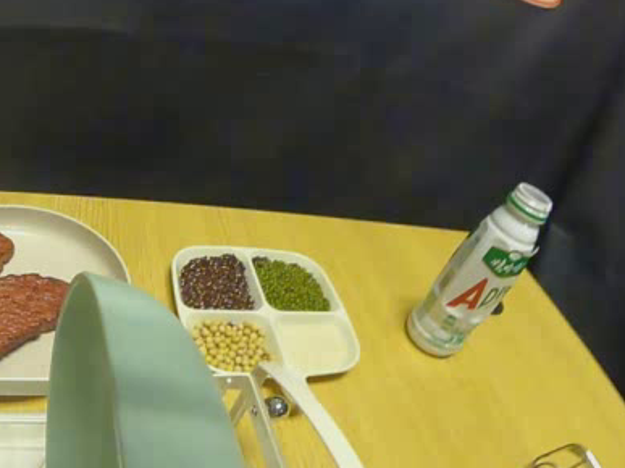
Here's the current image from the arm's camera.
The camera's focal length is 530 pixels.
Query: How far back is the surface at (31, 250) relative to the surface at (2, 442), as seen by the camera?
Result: 0.161 m
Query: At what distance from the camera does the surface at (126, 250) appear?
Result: 0.485 m
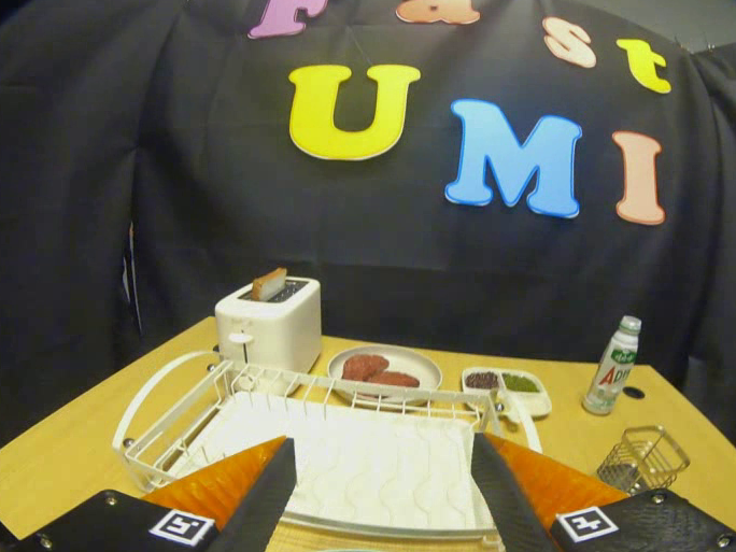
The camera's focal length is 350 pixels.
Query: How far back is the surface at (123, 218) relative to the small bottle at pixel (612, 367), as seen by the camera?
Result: 0.333 m
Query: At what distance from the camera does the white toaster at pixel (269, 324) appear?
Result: 0.477 m
